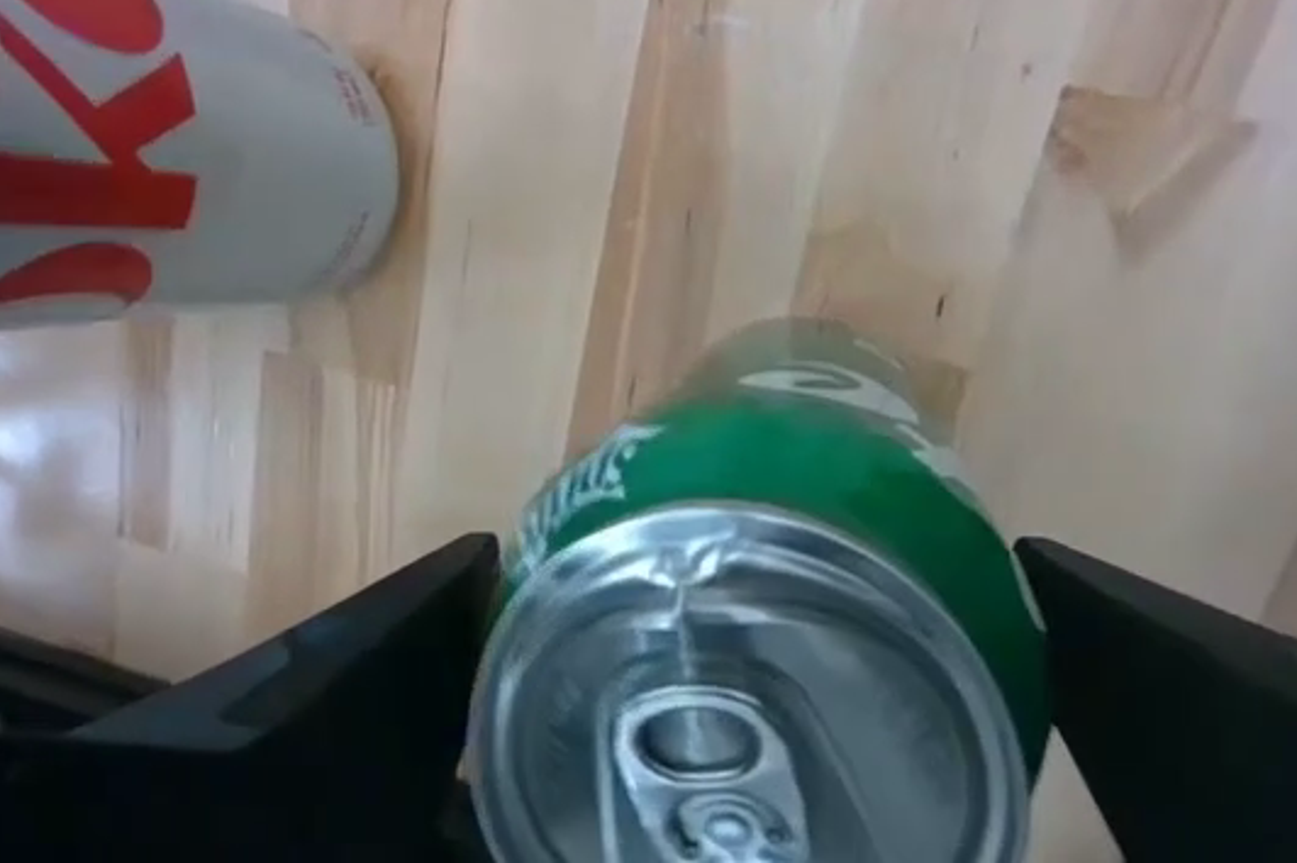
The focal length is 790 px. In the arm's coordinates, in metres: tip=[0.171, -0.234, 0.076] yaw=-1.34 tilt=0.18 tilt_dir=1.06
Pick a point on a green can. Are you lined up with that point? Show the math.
Green can: at (756, 625)
Where the gripper would land: (757, 568)
Gap right in the image ~ 0.002 m
Gap up in the image ~ 0.009 m (measured in the arm's xy plane; from this camera angle, the point appears below the landing spot)
Image right, in the arm's axes = (cos(yaw), sin(yaw)) = (cos(-1.34), sin(-1.34)) = (0.229, -0.973)
Image up, in the arm's axes = (-sin(yaw), cos(yaw)) = (0.973, 0.229)
Move = gap right * image right + gap up * image up = 0.002 * (0.229, -0.973) + 0.009 * (0.973, 0.229) = (0.009, 0.000) m
Target = tip + move = (0.171, -0.234) + (0.009, 0.000) = (0.180, -0.234) m
Distance to move = sqrt(0.009**2 + 0.000**2) = 0.009 m
Lined up (within 0.02 m)? 0.009 < 0.02, so yes
